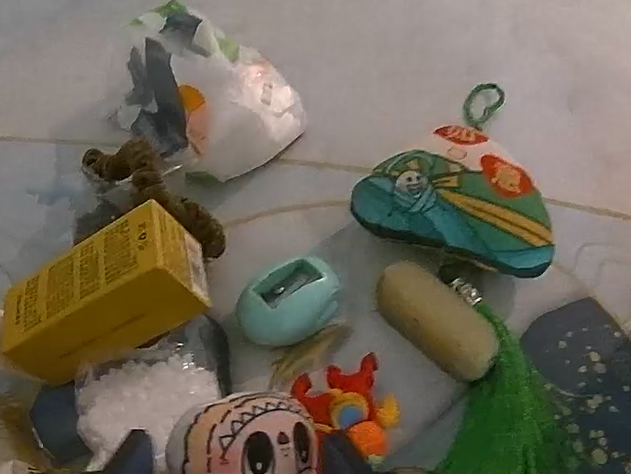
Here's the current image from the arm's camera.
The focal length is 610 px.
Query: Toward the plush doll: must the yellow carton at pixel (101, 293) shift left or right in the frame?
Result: right
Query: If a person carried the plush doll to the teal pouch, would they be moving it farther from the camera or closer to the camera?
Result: farther
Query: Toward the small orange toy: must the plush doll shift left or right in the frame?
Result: right
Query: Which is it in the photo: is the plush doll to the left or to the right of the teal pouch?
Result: left
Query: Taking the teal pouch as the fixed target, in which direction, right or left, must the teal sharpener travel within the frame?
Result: right
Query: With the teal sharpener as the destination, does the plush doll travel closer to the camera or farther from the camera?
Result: farther
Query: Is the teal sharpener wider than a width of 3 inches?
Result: no
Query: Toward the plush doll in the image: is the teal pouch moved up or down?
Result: down
